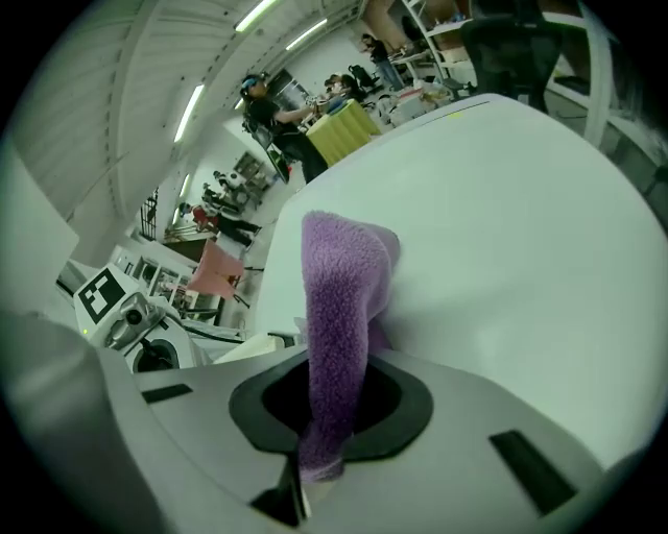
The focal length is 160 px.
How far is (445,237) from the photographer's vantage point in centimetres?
14.0

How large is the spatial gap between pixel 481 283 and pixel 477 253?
0.092 ft

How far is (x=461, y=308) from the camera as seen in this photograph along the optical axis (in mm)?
110

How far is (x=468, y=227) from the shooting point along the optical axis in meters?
0.13

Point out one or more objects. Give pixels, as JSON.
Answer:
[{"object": "cloth", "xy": [338, 302]}]

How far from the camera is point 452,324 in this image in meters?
0.11

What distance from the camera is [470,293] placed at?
4.31 inches

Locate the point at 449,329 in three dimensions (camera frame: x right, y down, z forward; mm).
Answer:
(96, 49, 111)

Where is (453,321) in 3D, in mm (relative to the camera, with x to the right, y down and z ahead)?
(99, 43, 111)

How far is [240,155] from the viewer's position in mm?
4020

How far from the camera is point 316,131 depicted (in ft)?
3.45

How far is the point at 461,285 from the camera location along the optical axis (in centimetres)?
11.6

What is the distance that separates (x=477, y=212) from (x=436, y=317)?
11.7 cm
